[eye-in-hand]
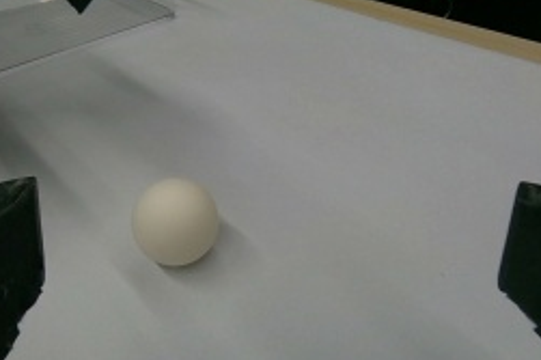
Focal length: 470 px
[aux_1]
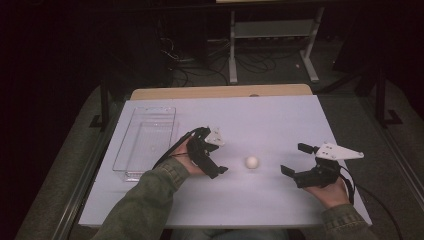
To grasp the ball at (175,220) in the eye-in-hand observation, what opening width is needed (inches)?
1.5

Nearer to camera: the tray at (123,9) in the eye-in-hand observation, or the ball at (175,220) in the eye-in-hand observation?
ball

